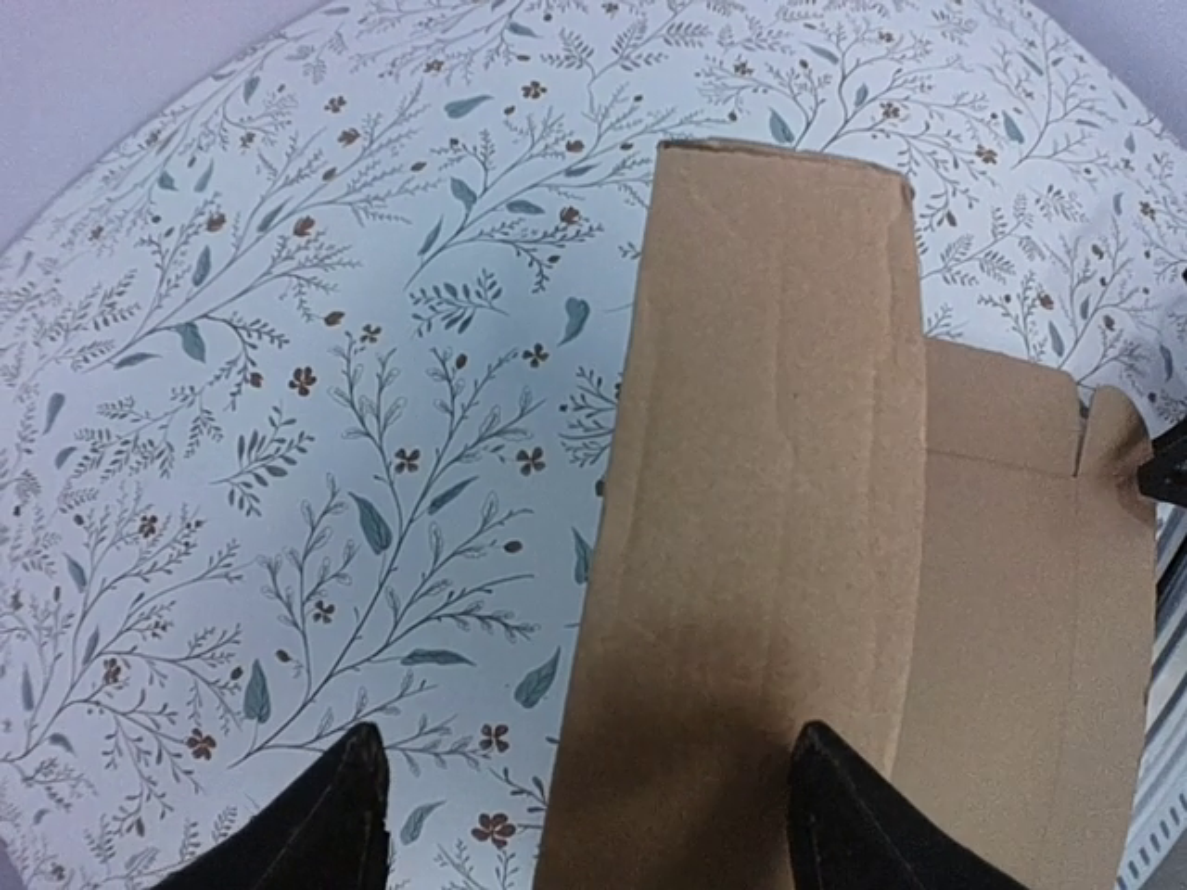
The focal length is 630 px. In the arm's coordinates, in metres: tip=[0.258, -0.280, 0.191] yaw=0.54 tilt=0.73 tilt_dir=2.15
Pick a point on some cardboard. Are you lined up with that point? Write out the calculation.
Cardboard: at (867, 527)
Spot straight below the gripper: (591, 751)
Error right in the picture ≈ 0.051 m
Error up in the picture ≈ 0.040 m
Picture right, in the arm's axes = (cos(yaw), sin(yaw)) = (cos(0.54), sin(0.54)) = (0.858, 0.514)
Picture up, in the arm's axes = (-sin(yaw), cos(yaw)) = (-0.514, 0.858)
Move = error right · picture right + error up · picture up = 0.051 · (0.858, 0.514) + 0.040 · (-0.514, 0.858) = (0.023, 0.061) m
New position = tip + move = (0.258, -0.280) + (0.023, 0.061) = (0.281, -0.219) m
Length of the move = √(0.023² + 0.061²) = 0.065 m
Lined up (within 0.02 m)? 0.065 ≥ 0.02, so no
